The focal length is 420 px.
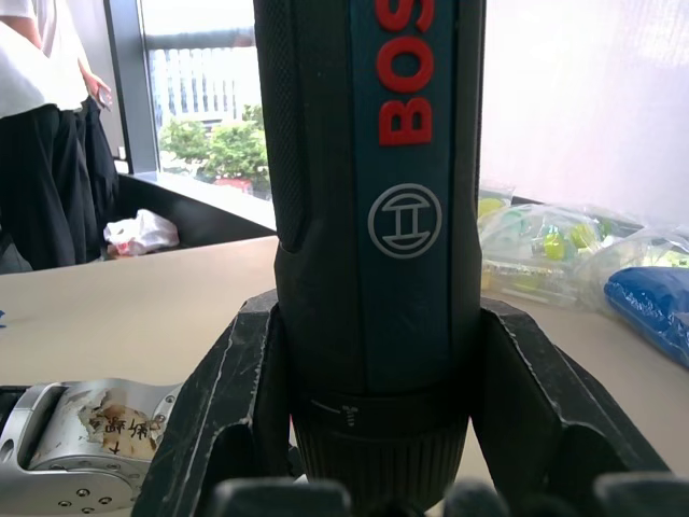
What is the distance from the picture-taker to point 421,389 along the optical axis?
0.073 metres

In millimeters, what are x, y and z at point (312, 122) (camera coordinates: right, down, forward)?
(-5, -19, 61)

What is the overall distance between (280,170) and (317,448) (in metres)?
0.053

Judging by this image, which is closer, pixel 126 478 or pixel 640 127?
pixel 126 478

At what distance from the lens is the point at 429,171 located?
6.2 cm

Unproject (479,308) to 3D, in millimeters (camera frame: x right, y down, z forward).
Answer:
(24, 10, 77)

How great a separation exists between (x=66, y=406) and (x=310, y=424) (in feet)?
0.596

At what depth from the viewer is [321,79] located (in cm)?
5.9

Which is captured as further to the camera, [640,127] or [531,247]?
[640,127]

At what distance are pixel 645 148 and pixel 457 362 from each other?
33.08 inches

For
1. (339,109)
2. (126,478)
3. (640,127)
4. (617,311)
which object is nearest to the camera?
(339,109)

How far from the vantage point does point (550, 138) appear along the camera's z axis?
0.844 m

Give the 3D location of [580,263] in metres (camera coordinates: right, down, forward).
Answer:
(0.286, 0.010, 0.520)

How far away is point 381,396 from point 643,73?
86.2cm

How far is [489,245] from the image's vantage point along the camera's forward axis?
1.830 ft

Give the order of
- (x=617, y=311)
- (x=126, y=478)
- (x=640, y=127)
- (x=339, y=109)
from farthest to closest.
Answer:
1. (x=640, y=127)
2. (x=617, y=311)
3. (x=126, y=478)
4. (x=339, y=109)

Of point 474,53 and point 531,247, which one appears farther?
point 531,247

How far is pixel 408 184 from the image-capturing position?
0.204 feet

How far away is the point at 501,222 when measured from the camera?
1.946 feet

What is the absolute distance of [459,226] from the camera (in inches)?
2.61

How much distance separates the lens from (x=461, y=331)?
7.3 cm

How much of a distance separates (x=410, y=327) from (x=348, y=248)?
1.7 centimetres

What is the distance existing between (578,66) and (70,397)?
895 millimetres
